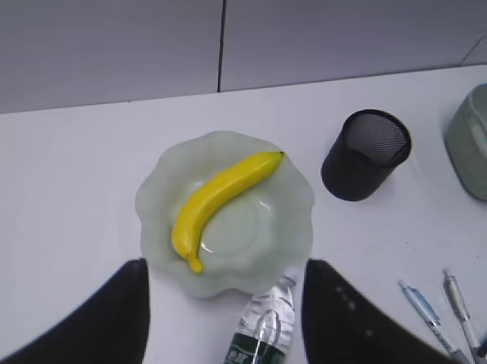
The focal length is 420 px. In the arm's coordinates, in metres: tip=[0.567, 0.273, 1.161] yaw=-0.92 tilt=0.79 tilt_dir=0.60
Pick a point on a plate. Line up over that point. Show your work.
Plate: at (225, 213)
Going straight down, the gripper lands at: (201, 350)
Offset right in the picture ≈ 0.026 m
Offset up in the picture ≈ 0.166 m
Picture right, in the arm's axes = (cos(yaw), sin(yaw)) = (cos(-0.92), sin(-0.92)) = (0.606, -0.796)
Picture up, in the arm's axes = (-sin(yaw), cos(yaw)) = (0.796, 0.606)
Move = offset right · picture right + offset up · picture up = 0.026 · (0.606, -0.796) + 0.166 · (0.796, 0.606) = (0.148, 0.080) m
New position = tip + move = (0.567, 0.273) + (0.148, 0.080) = (0.715, 0.353) m
Length of the move = √(0.148² + 0.080²) = 0.168 m
Lined up before the move (within 0.02 m)? 0.168 ≥ 0.02, so no
